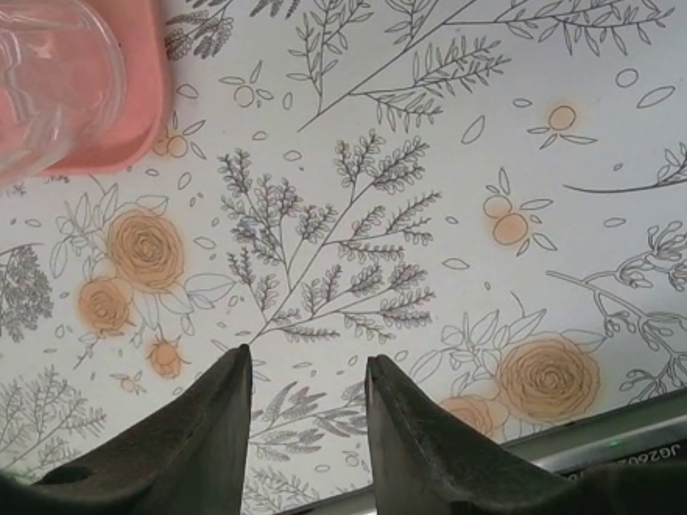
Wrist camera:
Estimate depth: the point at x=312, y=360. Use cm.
27.2 centimetres.
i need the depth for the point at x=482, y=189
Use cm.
22.9 centimetres.
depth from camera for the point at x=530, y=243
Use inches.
9.1 inches.
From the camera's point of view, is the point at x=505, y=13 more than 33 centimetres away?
No.
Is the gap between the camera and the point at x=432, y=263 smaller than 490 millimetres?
Yes.
